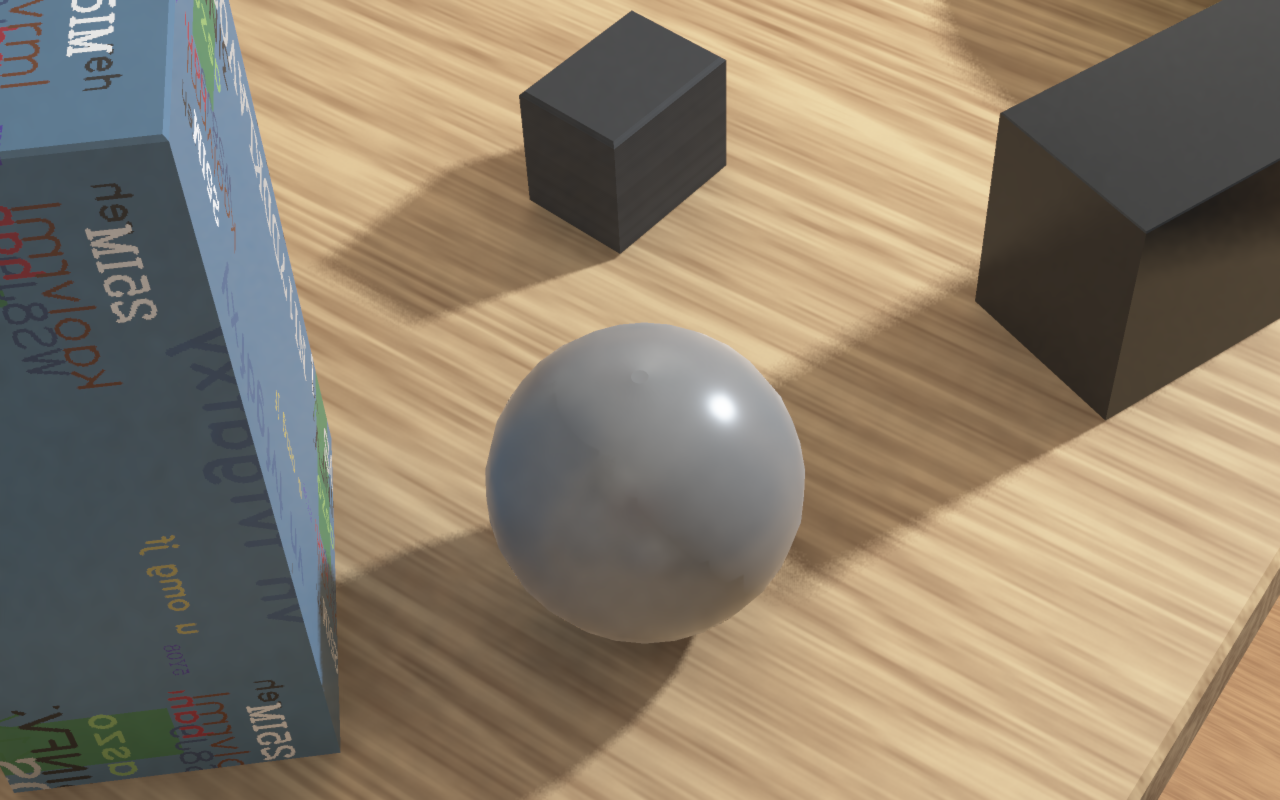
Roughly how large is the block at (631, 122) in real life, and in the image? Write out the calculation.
Actual span ≈ 6.0 cm
Endpoints: (535, 202), (714, 54)
Apparent span = √((714 − 535)² + (202 − 54)²) = 232 px
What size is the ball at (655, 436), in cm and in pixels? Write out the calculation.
Actual span ≈ 6.4 cm
Endpoints: (608, 638), (682, 328)
Apparent span = √((682 − 608)² + (638 − 328)²) = 319 px
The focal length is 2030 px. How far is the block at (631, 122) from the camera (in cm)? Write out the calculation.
Depth = focal length × actual span ÷ apparent span = 2030 × 6.0 ÷ 232 = 52.5 cm
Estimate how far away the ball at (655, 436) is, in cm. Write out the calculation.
Depth = focal length × actual span ÷ apparent span = 2030 × 6.4 ÷ 319 = 40.7 cm
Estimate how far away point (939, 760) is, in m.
0.417
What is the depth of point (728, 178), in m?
0.532
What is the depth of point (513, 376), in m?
0.489
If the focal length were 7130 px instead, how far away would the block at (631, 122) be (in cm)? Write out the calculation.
Depth = focal length × actual span ÷ apparent span = 7130 × 6.0 ÷ 232 = 184.4 cm
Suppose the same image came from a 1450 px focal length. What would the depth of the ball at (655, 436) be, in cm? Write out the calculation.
Depth = focal length × actual span ÷ apparent span = 1450 × 6.4 ÷ 319 = 29.1 cm
